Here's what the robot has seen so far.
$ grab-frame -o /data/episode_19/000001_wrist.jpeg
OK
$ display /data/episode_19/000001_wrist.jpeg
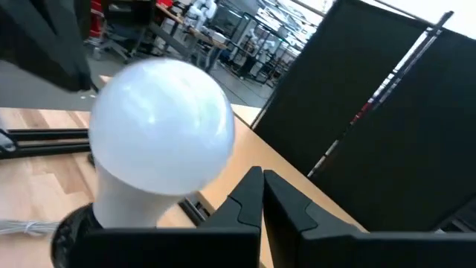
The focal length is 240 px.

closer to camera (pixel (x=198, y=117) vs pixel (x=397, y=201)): Pixel (x=198, y=117).
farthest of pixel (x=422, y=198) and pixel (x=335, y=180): Pixel (x=335, y=180).
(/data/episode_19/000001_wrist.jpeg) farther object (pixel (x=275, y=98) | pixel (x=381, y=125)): Pixel (x=275, y=98).
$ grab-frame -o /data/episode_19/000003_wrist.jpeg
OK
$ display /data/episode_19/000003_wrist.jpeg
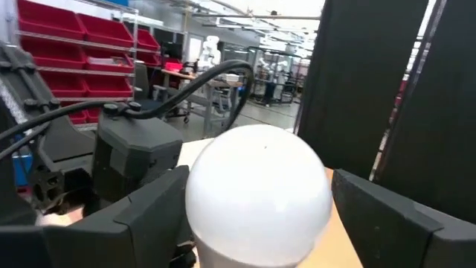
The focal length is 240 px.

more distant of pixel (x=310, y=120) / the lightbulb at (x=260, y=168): Pixel (x=310, y=120).
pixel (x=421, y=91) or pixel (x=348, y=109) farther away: Pixel (x=348, y=109).
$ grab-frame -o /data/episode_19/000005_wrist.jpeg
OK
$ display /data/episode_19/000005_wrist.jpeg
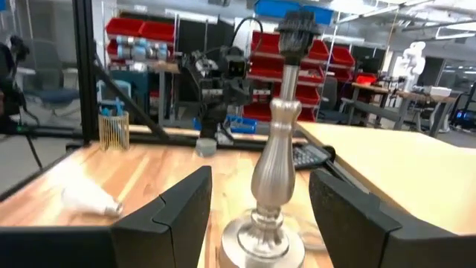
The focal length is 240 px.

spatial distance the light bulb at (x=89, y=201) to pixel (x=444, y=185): 89.3 cm.
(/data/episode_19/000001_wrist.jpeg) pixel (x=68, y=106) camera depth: 201.7 cm.
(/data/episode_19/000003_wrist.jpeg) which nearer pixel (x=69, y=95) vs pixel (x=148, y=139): Pixel (x=148, y=139).
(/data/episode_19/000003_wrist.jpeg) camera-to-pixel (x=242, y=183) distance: 8.3 cm.
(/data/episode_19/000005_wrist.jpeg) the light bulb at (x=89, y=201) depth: 41.7 cm.
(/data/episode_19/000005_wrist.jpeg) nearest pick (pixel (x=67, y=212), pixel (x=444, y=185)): Pixel (x=67, y=212).
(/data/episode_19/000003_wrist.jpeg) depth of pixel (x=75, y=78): 274.5 cm.
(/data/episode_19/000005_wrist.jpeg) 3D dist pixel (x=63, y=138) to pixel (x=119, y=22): 387.0 cm.
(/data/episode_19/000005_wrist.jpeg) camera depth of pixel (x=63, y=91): 294.8 cm.
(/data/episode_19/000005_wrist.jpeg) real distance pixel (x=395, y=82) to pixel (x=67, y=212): 353.2 cm.
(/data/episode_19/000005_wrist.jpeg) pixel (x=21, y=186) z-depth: 47.6 cm.
